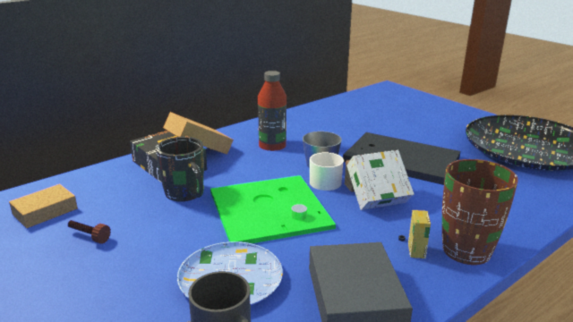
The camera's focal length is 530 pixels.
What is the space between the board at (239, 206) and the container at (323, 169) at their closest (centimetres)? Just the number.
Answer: 1
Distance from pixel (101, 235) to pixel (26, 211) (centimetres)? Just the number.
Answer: 14
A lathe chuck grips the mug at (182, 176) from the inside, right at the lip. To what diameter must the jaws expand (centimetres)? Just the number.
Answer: 7
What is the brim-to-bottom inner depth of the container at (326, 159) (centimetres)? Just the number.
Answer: 4
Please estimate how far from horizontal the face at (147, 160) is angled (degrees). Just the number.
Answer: 89
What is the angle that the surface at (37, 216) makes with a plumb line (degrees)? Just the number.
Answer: 0
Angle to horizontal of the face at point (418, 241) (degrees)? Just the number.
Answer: 90
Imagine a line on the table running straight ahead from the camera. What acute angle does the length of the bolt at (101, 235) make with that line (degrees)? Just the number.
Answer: 65
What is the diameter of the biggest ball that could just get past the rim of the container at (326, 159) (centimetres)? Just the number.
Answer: 6
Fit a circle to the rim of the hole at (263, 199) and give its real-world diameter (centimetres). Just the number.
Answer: 4
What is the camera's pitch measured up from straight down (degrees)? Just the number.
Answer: 64
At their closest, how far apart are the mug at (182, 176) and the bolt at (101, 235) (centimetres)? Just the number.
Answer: 13
